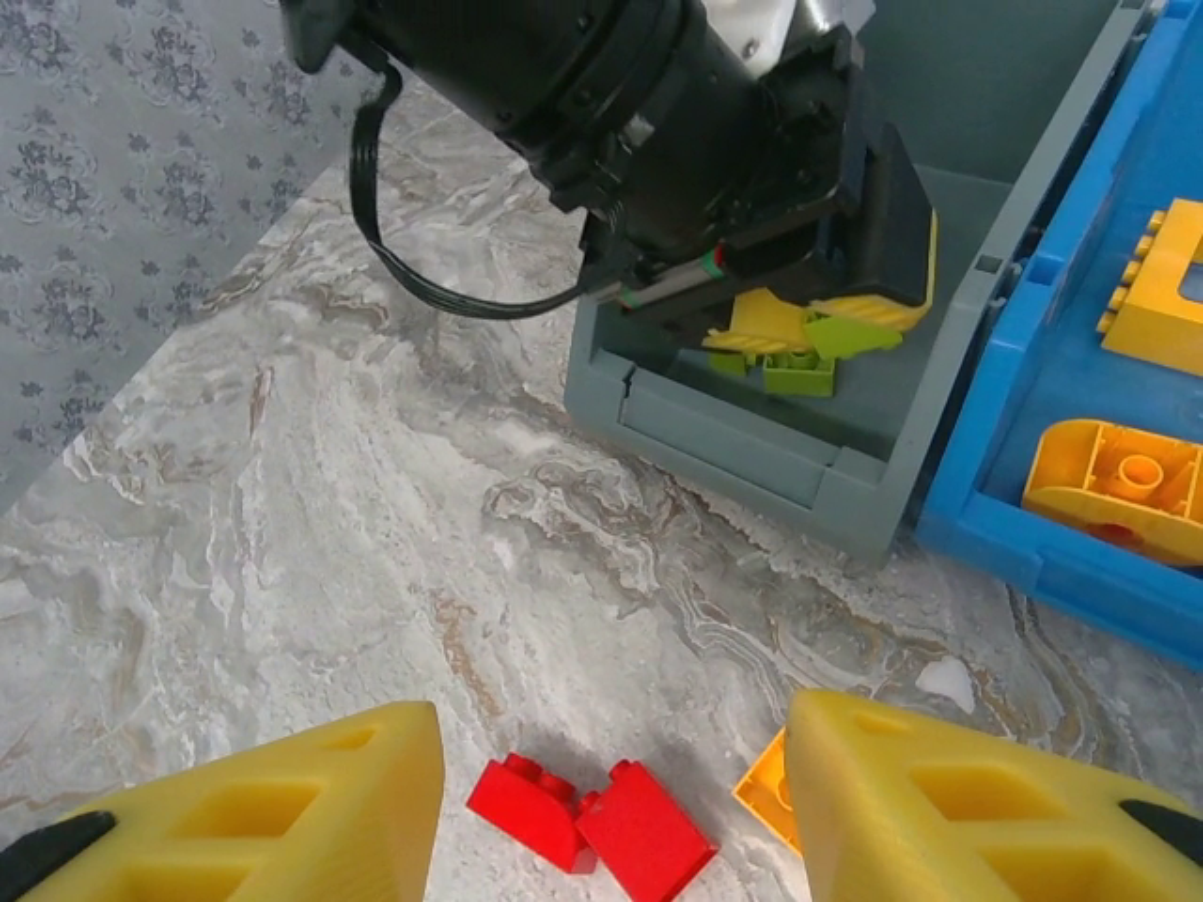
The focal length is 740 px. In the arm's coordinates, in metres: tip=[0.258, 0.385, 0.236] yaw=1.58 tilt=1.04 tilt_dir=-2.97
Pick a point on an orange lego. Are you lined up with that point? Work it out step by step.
Orange lego: at (767, 788)
Where the gripper would land if it went straight down: (770, 854)
Offset right in the image ≈ 0.003 m
Offset up in the image ≈ 0.020 m
Image right, in the arm's axes = (cos(yaw), sin(yaw)) = (cos(1.58), sin(1.58)) = (-0.009, 1.000)
Image up, in the arm's axes = (-sin(yaw), cos(yaw)) = (-1.000, -0.009)
Move = offset right × image right + offset up × image up = 0.003 × (-0.009, 1.000) + 0.020 × (-1.000, -0.009) = (-0.020, 0.003) m
Target = tip + move = (0.258, 0.385) + (-0.020, 0.003) = (0.238, 0.388) m
Length of the move = √((-0.020)² + 0.003²) = 0.02022 m
Lined up (within 0.02 m)? 0.02022 ≥ 0.02, so no
